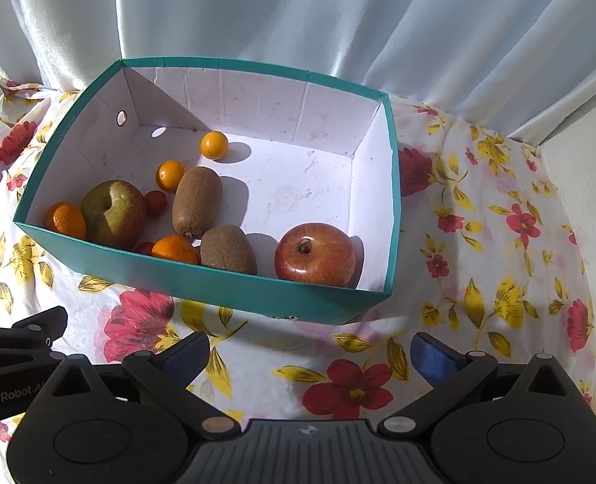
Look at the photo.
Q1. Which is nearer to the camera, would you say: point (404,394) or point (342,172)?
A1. point (404,394)

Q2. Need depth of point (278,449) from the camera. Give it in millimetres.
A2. 47

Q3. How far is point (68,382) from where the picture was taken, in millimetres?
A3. 61

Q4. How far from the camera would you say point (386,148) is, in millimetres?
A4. 253

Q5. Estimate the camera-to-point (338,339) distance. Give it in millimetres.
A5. 269

